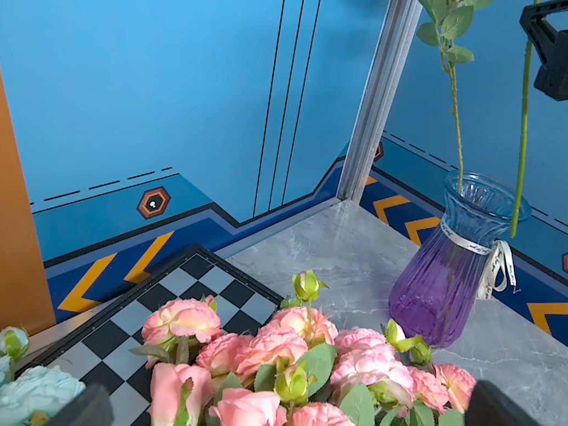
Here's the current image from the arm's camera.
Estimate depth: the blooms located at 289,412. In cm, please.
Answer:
29.9 cm
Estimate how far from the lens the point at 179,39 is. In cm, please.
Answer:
40.5 cm
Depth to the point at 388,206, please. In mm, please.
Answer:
799 mm
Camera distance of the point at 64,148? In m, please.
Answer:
0.380 m
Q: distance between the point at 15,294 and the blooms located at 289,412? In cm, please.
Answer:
33.7 cm
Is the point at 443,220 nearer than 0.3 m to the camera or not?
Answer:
no
